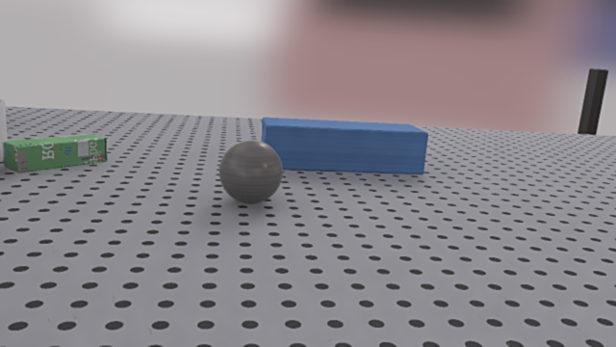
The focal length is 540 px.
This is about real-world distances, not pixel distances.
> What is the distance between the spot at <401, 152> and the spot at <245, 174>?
around 7in
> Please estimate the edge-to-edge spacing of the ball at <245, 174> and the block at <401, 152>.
around 3in
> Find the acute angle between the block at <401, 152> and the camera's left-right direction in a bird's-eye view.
around 8°
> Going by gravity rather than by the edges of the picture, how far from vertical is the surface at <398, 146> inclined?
around 0°
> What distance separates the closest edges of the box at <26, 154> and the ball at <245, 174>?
around 5in
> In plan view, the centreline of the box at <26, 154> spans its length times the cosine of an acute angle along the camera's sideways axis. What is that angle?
around 50°
